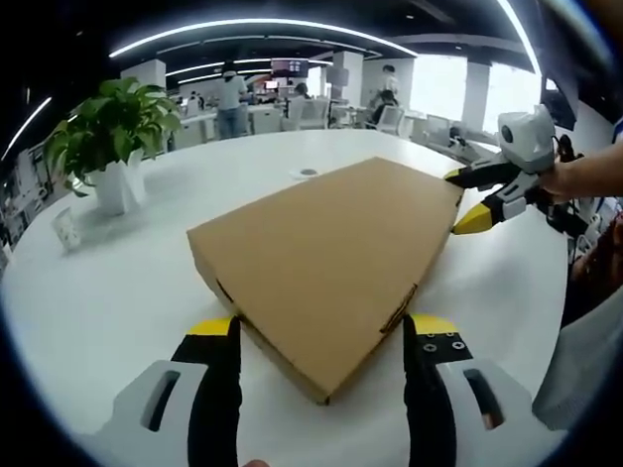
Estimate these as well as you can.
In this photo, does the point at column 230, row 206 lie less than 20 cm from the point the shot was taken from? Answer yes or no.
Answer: No.
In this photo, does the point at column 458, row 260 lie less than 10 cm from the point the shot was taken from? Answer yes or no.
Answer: No.
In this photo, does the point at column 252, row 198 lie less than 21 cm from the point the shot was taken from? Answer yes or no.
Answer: No.
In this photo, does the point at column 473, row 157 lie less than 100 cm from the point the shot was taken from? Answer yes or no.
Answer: No.
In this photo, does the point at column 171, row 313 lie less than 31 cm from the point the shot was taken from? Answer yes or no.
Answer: Yes.
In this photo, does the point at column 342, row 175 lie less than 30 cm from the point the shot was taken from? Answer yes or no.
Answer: Yes.
